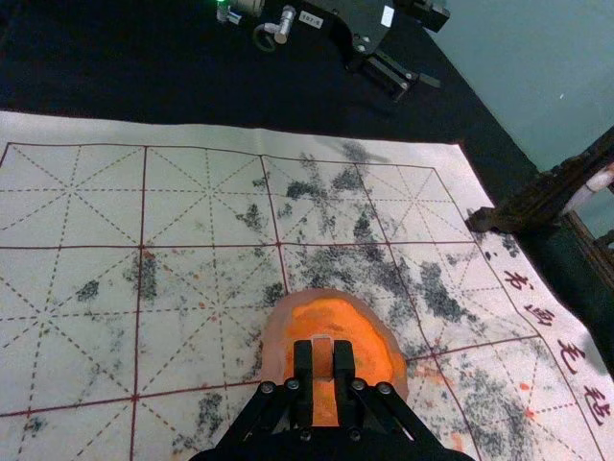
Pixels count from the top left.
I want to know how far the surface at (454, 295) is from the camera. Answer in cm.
31.0cm
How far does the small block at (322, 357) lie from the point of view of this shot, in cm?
15.3cm
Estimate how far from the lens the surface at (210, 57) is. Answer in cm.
42.4cm
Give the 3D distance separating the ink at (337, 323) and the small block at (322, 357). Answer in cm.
9.9cm
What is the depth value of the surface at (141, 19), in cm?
43.3cm
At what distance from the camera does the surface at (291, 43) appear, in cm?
49.5cm
